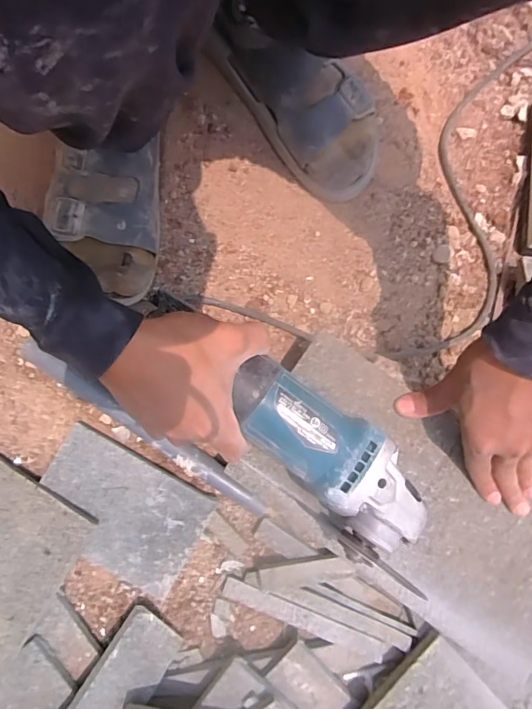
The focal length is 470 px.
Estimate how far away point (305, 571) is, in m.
0.42
